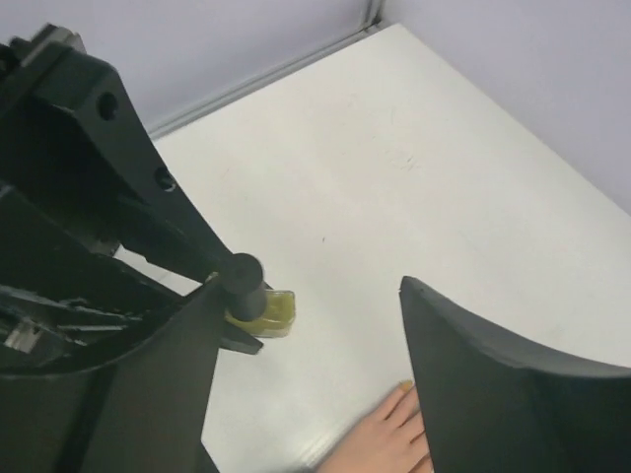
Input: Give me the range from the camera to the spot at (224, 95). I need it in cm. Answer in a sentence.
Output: The distance between the camera and the spot at (224, 95) comes out to 67.9 cm.
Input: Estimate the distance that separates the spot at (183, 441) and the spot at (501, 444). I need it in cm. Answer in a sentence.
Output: Going straight from the spot at (183, 441) to the spot at (501, 444) covers 7.9 cm.
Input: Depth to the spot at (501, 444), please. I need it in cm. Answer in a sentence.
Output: In this image, the depth of the spot at (501, 444) is roughly 7.2 cm.
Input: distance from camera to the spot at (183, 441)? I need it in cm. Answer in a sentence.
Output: The z-distance from the camera to the spot at (183, 441) is 10.3 cm.
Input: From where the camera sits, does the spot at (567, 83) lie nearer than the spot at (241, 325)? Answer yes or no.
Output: no
